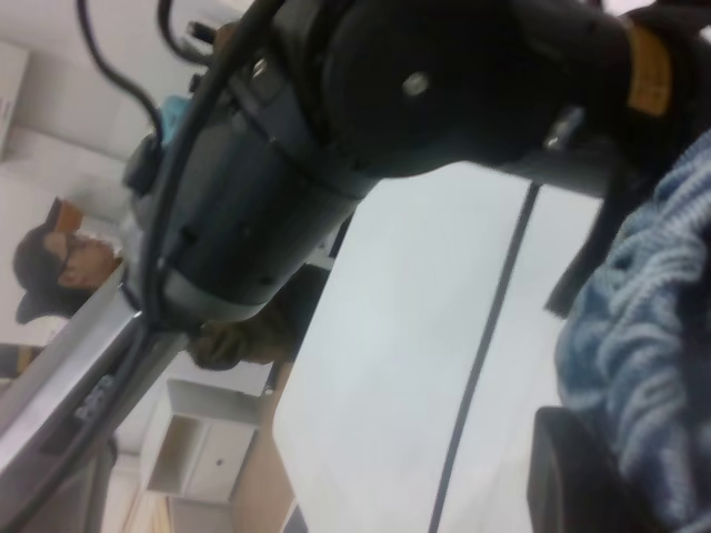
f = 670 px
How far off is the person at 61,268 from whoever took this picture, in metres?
2.029

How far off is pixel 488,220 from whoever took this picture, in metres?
0.555

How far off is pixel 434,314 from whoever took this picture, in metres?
0.585

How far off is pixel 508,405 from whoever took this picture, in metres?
0.467

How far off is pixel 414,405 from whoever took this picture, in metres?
0.570

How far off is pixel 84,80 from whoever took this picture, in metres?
2.861

